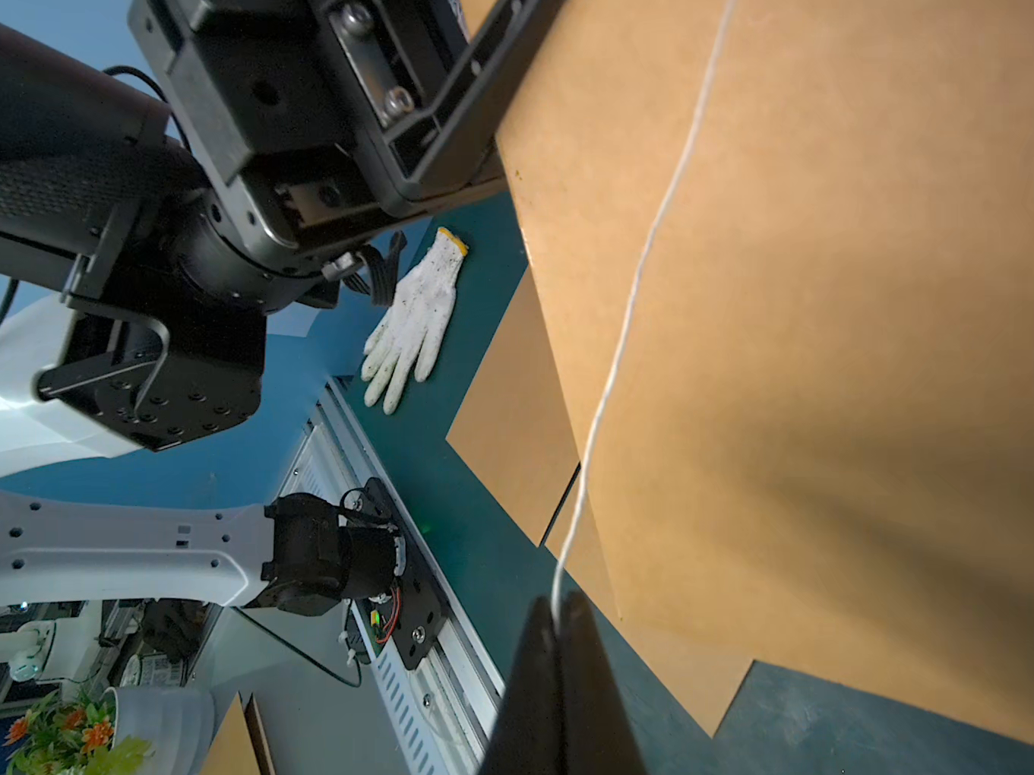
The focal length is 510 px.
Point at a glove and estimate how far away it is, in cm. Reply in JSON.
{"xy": [403, 343], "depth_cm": 65.7}
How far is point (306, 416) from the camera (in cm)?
78.2
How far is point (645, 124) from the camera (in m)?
0.109
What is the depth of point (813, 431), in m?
0.109
